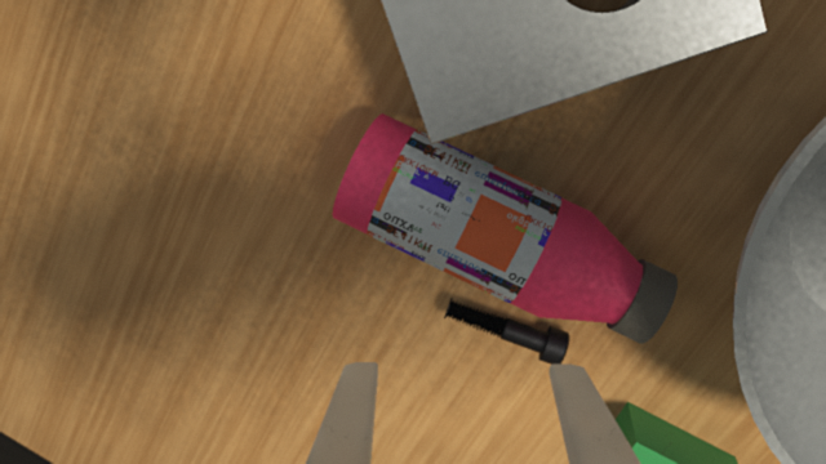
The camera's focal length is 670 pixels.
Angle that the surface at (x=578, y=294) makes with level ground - 22 deg
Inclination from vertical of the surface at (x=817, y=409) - 25 deg
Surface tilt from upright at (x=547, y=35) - 90 deg
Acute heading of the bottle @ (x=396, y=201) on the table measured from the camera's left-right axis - 24 deg
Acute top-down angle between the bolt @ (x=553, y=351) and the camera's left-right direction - 17 deg
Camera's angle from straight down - 20 deg
